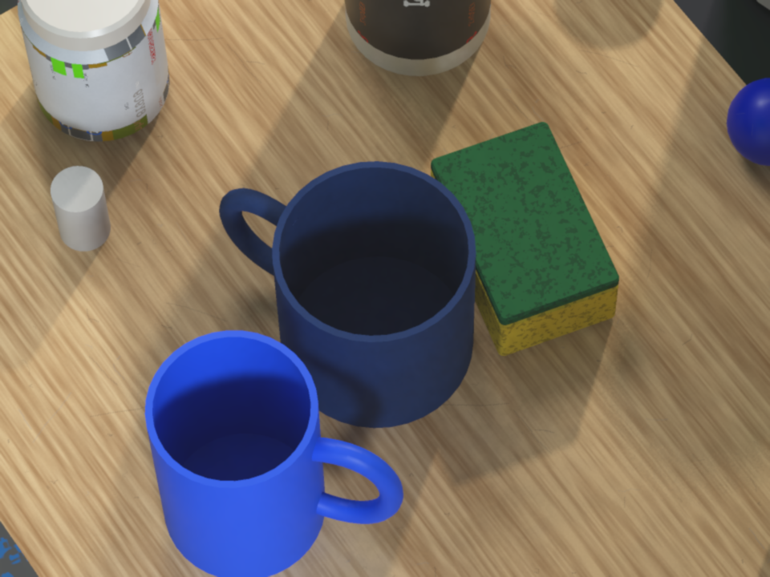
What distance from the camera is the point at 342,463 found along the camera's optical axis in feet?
4.257

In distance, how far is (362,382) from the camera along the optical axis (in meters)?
1.357

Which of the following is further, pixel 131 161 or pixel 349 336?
pixel 131 161

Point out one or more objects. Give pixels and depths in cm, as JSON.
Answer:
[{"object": "mug", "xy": [246, 433], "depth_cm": 139.3}]

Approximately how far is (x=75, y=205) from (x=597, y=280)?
232 mm

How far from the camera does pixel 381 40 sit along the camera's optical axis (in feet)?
4.782

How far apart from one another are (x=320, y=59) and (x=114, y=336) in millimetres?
169

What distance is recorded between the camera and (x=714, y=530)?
4.507 ft

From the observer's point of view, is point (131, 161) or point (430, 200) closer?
point (430, 200)

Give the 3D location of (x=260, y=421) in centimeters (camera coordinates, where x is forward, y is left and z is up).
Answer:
(137.9, 5.4, -5.7)

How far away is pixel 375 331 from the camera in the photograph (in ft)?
4.640

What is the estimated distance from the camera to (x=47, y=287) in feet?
4.695

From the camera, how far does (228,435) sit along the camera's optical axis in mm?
1393

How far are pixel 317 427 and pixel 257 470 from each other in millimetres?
97

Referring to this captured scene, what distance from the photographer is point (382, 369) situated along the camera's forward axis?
134.4cm

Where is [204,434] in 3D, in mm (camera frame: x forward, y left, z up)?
(1382, 78, -63)

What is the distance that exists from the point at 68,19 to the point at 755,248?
0.324 m
